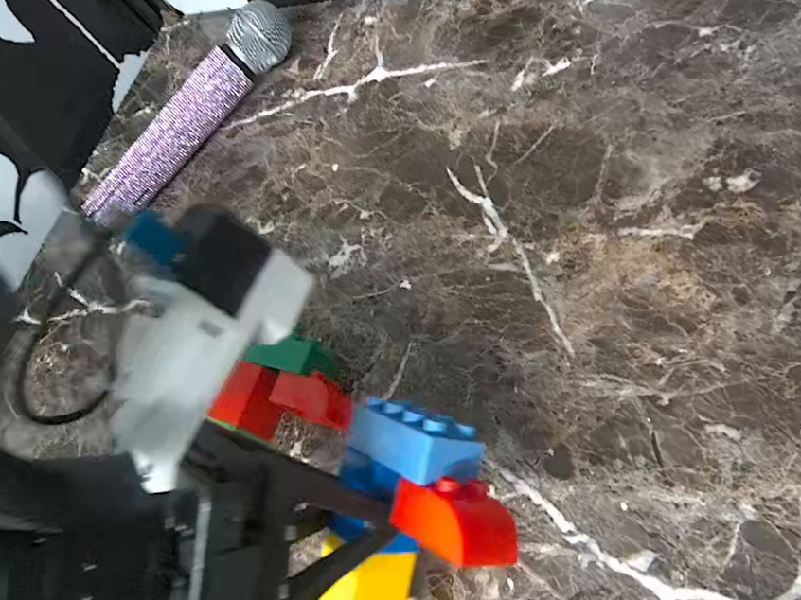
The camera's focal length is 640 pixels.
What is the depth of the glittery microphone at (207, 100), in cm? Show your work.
Actual size ≈ 22.5 cm
Endpoints: (113, 218), (279, 10)
Size in pixels = √((279 − 113)² + (218 − 10)²) = 266 px
Depth = focal length × actual size ÷ size in pixels = 640 × 22.5 ÷ 266 = 54.1 cm
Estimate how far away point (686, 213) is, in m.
0.355
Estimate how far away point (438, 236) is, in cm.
42.5
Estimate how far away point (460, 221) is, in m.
0.422
